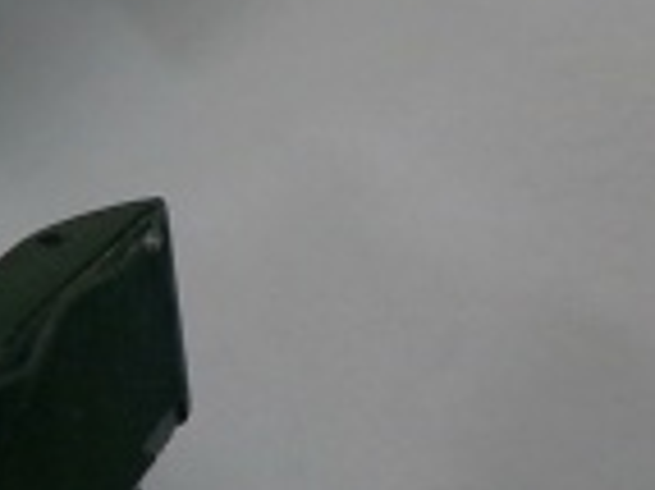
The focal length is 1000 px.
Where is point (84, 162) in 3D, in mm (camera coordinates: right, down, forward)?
(-38, -14, 171)

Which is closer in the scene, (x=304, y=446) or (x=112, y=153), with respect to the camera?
(x=304, y=446)

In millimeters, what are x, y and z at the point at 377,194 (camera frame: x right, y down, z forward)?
(8, -8, 155)

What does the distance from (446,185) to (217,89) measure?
0.142 ft

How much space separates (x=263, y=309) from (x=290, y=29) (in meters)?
0.05

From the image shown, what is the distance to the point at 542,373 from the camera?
13.8cm

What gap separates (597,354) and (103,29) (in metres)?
0.10

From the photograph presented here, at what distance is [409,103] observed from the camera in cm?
16.1

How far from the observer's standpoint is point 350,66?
166 mm

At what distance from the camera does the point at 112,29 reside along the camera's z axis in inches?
7.13

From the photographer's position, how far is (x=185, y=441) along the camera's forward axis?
0.15 m

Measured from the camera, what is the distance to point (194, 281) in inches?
6.16

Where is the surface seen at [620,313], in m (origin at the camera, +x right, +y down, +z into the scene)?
(0.042, 0.010, 0.138)

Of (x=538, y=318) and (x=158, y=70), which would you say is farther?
(x=158, y=70)

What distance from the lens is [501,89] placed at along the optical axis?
157 mm

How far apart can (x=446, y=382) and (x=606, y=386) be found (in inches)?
0.88

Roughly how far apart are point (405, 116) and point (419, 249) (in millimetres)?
23

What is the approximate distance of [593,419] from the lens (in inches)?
5.24

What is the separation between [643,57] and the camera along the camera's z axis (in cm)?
15.3

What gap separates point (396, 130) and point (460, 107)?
11 mm
